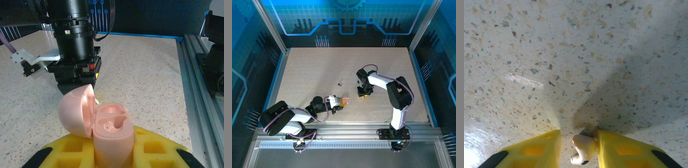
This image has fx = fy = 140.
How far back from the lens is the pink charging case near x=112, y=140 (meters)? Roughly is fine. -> about 0.06 m
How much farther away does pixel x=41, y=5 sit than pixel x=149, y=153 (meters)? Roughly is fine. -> about 0.11 m
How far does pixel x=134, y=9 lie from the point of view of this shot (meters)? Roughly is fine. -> about 0.61 m
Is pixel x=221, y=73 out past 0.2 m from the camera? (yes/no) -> yes
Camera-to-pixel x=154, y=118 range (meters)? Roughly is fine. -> about 0.24 m
